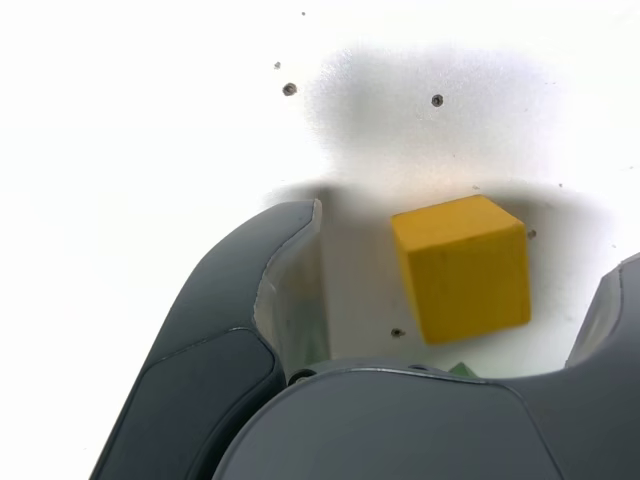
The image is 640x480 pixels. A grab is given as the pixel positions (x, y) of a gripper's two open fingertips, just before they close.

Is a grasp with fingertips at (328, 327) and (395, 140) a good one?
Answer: No

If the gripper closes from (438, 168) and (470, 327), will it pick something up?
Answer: Yes

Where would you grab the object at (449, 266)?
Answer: [[427, 341], [482, 153]]

